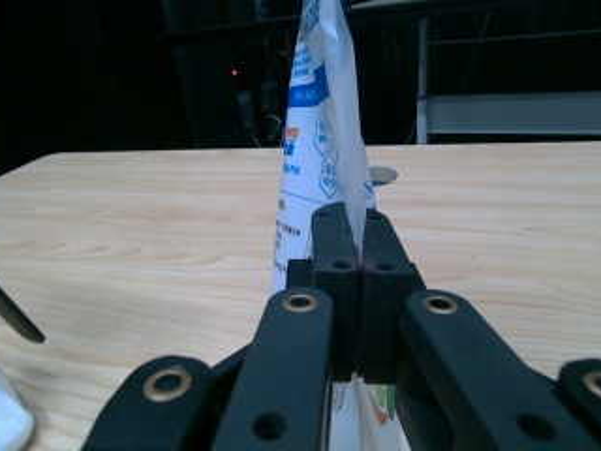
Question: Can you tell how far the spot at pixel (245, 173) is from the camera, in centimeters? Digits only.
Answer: 46.2

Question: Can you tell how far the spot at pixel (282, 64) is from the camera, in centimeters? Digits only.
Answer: 189.0

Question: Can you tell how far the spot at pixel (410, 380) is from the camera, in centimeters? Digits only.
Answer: 7.4

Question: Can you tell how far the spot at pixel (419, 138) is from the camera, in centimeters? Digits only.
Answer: 156.8

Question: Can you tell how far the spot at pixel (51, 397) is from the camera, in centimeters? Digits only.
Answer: 22.5

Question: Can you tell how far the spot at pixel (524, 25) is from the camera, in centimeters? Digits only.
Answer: 140.5

